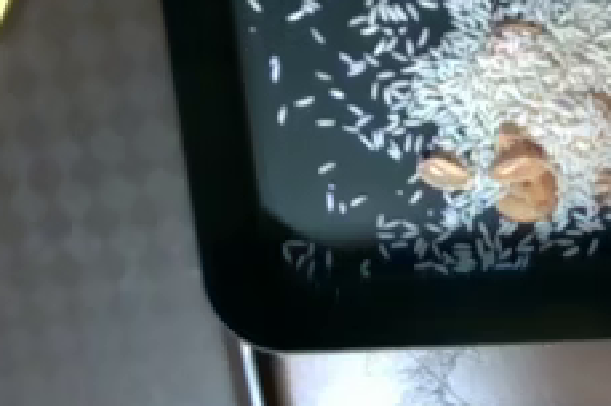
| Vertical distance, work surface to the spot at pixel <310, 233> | 0.0 cm. |
